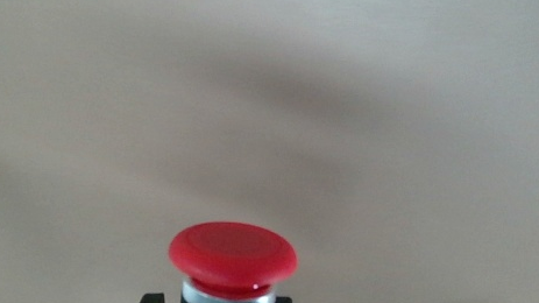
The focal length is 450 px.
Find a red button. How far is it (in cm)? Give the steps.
Location: (232, 261)
Edges: (171, 261), (296, 261)
Size in pixels = 296 - 171 = 125 px
Actual size ≈ 3.9 cm
Distance = focal length × actual size / size in pixels = 450 × 3.9 / 125 = 14.0 cm
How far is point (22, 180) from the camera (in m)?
0.45
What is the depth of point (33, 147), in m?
0.43
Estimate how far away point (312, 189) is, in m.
0.41
